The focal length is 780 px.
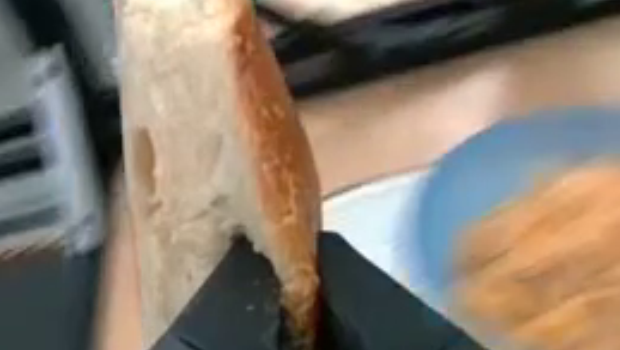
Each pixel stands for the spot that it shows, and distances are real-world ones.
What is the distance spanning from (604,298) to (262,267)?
31.2 centimetres

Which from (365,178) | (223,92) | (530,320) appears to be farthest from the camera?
(365,178)

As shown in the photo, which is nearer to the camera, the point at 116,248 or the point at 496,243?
the point at 496,243

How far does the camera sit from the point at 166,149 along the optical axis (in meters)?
0.106

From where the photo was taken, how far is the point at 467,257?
1.421ft

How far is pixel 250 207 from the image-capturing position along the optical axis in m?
0.095

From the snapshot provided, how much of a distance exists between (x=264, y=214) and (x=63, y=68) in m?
0.522

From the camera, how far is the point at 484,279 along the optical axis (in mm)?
414

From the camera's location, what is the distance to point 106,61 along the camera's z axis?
591 millimetres

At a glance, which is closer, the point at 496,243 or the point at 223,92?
the point at 223,92

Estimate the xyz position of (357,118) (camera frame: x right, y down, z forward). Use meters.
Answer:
(0.034, -0.043, 0.598)

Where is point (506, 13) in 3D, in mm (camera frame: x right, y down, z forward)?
(147, -124, 608)

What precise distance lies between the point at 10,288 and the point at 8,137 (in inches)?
6.24

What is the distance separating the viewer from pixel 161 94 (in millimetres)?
106

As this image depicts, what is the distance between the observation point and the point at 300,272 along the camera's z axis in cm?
9.3

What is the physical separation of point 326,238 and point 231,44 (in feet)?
0.090

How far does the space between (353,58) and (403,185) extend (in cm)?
13.2

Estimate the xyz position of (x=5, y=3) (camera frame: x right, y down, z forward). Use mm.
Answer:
(-222, -125, 538)

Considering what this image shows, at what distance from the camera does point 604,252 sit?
14.50 inches

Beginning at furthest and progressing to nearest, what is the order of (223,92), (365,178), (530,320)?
(365,178) → (530,320) → (223,92)

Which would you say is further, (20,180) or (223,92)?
(20,180)

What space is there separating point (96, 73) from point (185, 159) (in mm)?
516

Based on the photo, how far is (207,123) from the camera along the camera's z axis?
100 millimetres
